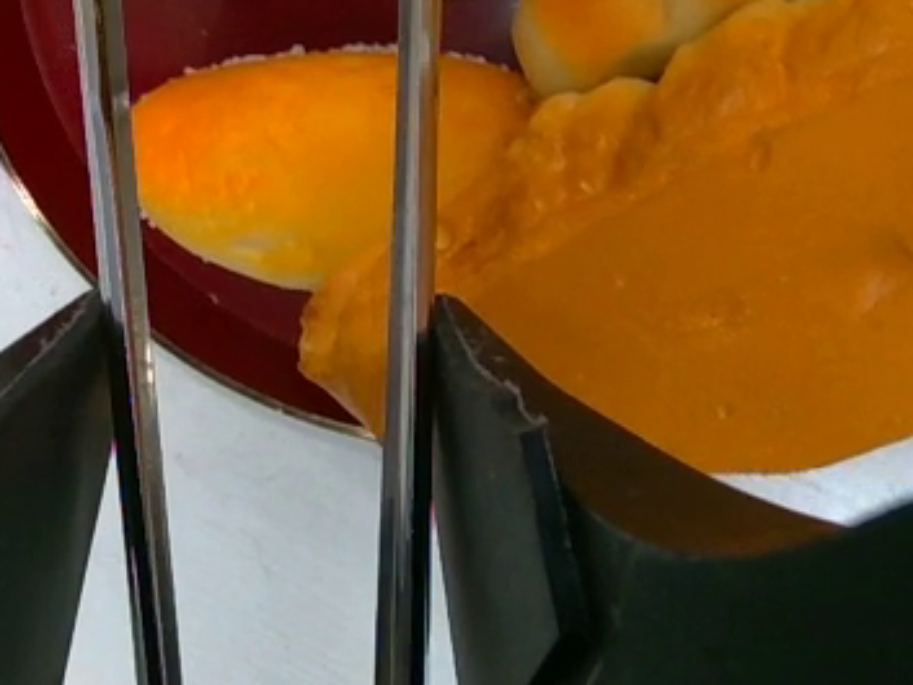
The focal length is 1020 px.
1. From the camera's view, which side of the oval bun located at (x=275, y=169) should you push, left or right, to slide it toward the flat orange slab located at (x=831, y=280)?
left
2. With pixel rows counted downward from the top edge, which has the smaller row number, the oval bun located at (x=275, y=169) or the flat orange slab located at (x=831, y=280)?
the oval bun
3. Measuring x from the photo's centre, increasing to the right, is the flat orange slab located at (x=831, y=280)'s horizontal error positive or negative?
positive
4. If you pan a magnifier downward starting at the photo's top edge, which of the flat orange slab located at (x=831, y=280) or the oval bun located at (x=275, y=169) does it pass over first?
the oval bun
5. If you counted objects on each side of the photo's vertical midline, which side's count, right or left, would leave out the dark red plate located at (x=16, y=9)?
right
